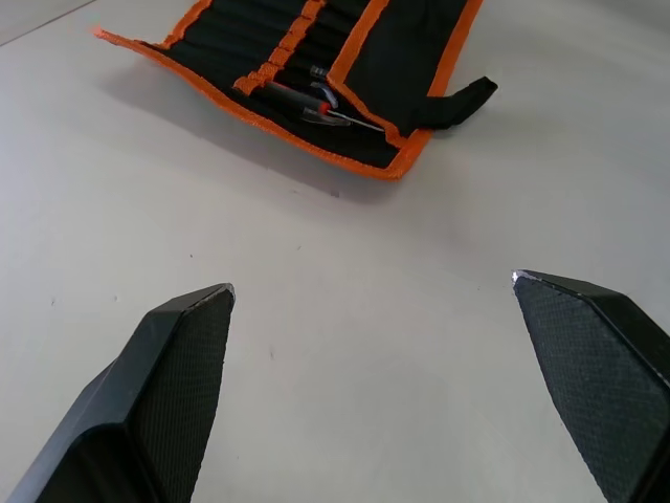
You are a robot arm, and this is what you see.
How far is the tool roll at (305, 74) from the spot at (262, 57)?
1) 5.3 cm 2) 10.2 cm 3) 2.7 cm 4) 1.4 cm

3)

What depth does the camera see the tool roll at (305, 74) at?
1) 177.1 cm 2) 23.5 cm 3) 46.0 cm 4) 90.3 cm

2)

Range to the spot at (262, 57)?
1) 13.3 cm 2) 23.6 cm

2)

